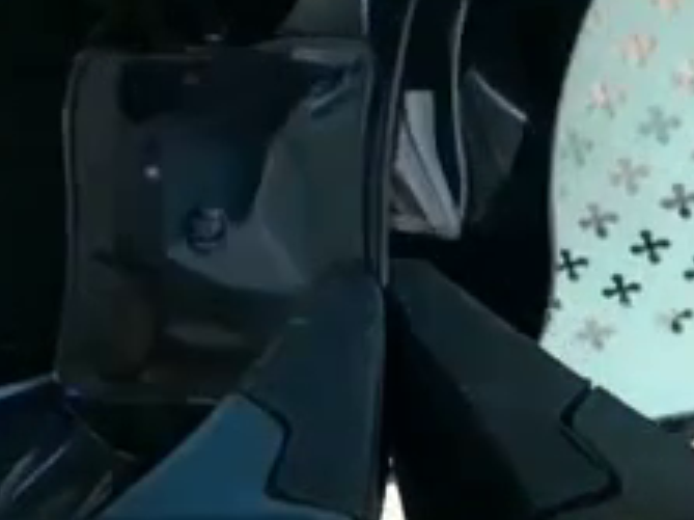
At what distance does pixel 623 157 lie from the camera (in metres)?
0.19

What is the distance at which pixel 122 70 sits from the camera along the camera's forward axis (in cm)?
14.8

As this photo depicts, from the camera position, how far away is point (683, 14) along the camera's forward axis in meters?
0.18

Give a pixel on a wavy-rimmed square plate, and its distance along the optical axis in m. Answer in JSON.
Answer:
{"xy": [126, 147], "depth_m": 0.149}

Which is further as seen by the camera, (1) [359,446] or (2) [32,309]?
(2) [32,309]

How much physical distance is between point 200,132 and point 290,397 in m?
0.08

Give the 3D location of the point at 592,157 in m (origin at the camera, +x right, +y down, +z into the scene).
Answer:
(0.047, -0.020, 0.195)

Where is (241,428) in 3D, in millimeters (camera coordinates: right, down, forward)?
(-7, 11, 72)

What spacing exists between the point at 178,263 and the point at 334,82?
0.04m

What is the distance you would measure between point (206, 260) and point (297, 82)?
28mm

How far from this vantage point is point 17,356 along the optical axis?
0.15m

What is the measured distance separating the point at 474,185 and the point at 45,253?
0.07 meters

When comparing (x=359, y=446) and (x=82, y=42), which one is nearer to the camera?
(x=359, y=446)

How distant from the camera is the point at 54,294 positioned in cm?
15.5

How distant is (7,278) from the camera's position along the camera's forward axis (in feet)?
0.50

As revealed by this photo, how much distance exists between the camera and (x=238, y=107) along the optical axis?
0.469ft

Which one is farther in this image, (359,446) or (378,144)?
(378,144)

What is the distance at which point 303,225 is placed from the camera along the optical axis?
14.0 cm
